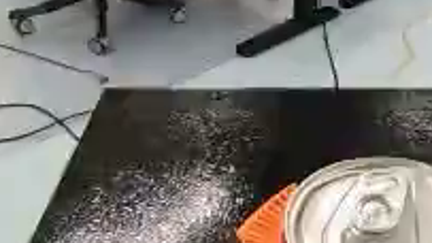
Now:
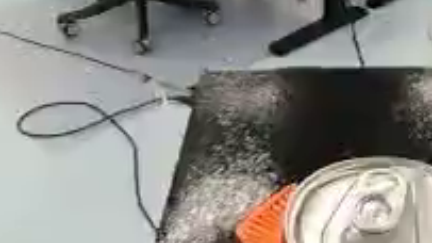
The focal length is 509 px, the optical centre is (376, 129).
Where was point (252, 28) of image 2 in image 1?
[219, 28]
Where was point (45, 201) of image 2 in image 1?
out of view
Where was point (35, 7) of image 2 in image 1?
out of view
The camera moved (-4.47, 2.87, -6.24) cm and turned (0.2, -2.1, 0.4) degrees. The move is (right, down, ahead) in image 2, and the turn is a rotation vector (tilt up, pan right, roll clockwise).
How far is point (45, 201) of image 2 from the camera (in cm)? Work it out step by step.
Same point in image 1: out of view, so can't triangulate
Estimated depth ≈ 137.5 cm
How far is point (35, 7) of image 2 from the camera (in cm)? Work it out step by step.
Same point in image 1: out of view, so can't triangulate
Estimated depth ≈ 228.9 cm
